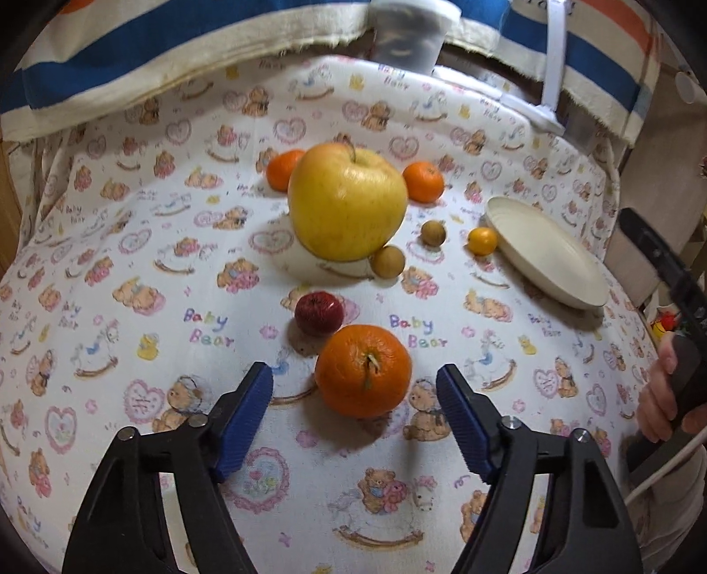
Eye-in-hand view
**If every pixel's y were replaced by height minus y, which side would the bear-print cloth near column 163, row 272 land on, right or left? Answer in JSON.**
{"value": "left"}

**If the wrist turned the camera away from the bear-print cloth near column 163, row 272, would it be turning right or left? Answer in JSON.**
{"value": "right"}

